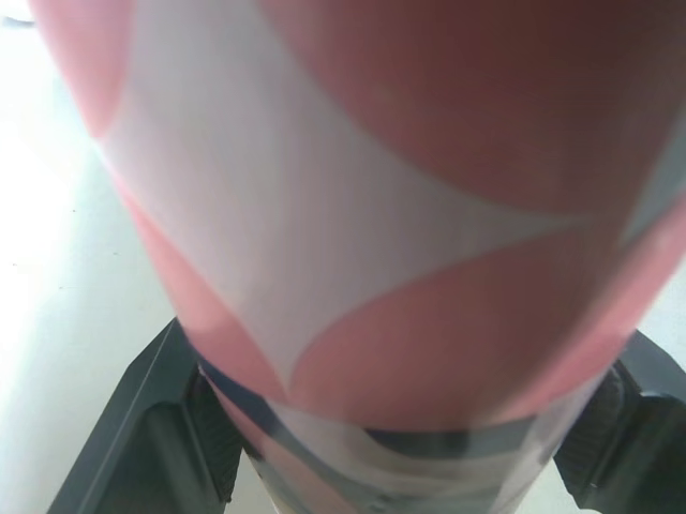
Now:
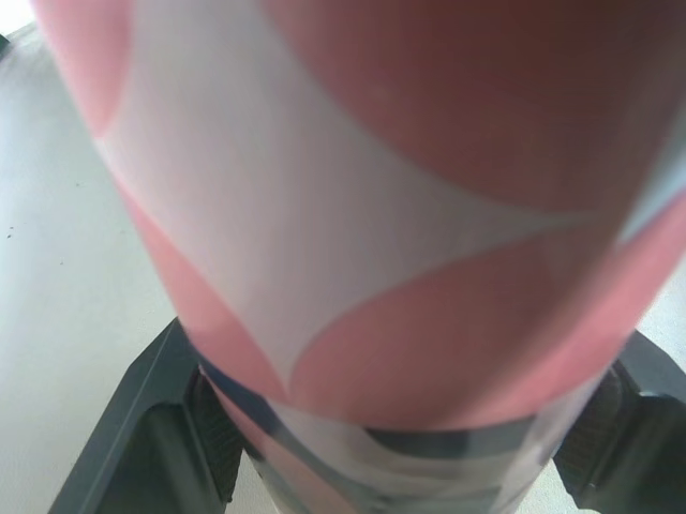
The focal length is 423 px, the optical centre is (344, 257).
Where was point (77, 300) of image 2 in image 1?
[70, 330]
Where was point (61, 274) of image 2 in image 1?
[56, 306]
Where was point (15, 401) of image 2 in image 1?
[17, 430]
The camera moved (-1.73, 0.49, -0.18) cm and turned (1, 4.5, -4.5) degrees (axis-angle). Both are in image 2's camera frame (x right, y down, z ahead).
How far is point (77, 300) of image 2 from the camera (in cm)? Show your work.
Same point in image 1: (70, 330)
Lens distortion: small
With the camera's turn undone = (70, 330) rotated by (-1, -4.5, 4.5) degrees = (14, 318)
Parallax in x = 14 - 77 = -63 px
Pixels from centre = 14 - 344 = -330 px
Depth = (focal length · move right - pixels from centre · move ahead) / parallax = (423 · (-1.73) - (-330) · (-0.18)) / (-63) = (-731.79 - 59.4) / (-63) = -791.19 / (-63) = 12.6 cm
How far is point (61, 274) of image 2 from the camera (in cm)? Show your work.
Same point in image 1: (56, 306)
Lens distortion: small
With the camera's turn undone = (56, 306) rotated by (-1, -4.5, 4.5) degrees = (0, 291)
Parallax in x = 0 - 61 = -61 px
Pixels from centre = 0 - 344 = -344 px
Depth = (focal length · move right - pixels from centre · move ahead) / parallax = (423 · (-1.73) - (-344) · (-0.18)) / (-61) = (-731.79 - 61.92) / (-61) = -793.71 / (-61) = 13.0 cm
